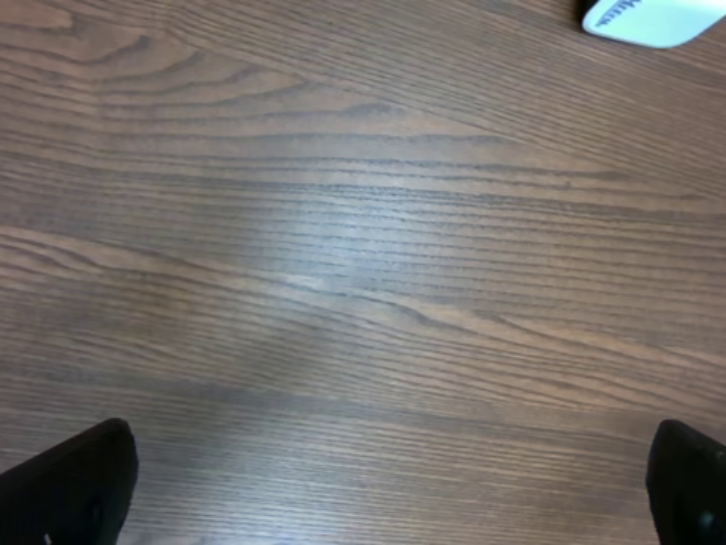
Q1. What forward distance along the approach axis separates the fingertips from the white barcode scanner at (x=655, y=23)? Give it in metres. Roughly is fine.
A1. 0.30 metres.

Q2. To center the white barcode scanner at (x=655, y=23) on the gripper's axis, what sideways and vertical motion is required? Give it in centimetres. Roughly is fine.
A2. Right by 18 centimetres, then up by 8 centimetres.

